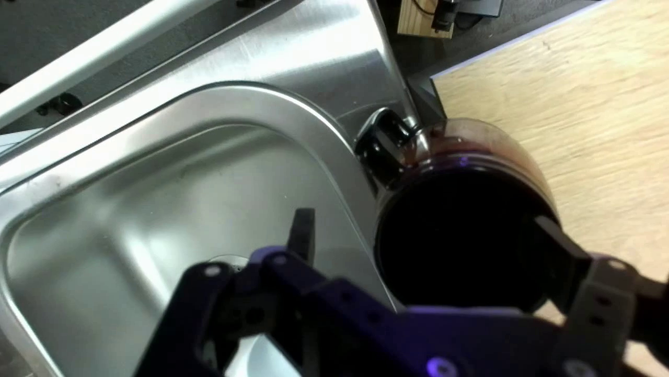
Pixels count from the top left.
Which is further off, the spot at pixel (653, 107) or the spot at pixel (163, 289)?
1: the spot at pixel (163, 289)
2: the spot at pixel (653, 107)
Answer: 1
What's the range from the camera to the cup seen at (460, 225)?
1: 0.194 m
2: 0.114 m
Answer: 1
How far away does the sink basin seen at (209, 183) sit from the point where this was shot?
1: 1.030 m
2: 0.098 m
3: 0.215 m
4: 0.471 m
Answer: 4
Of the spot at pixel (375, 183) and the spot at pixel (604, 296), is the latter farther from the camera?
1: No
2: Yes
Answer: 1
